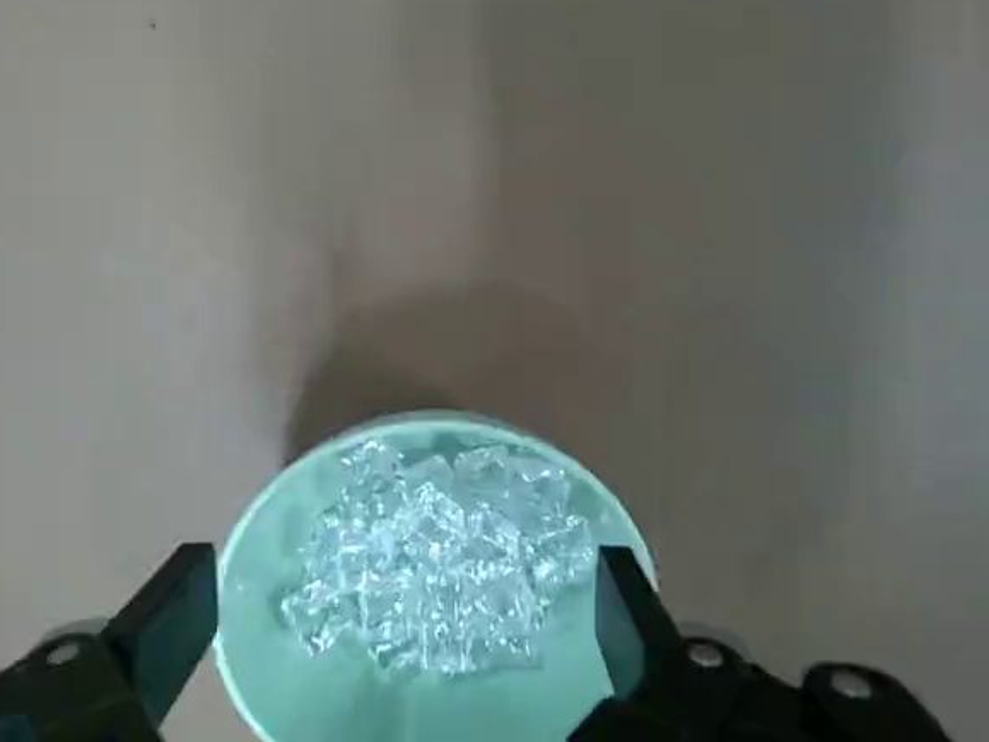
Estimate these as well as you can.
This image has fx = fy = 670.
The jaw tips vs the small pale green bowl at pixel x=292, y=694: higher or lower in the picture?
Higher.
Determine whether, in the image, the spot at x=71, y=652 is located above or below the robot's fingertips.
Below.
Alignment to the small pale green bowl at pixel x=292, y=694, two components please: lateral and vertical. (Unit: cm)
Left: 4.4 cm / down: 7.7 cm.
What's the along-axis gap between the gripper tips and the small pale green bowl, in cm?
5.7 cm.
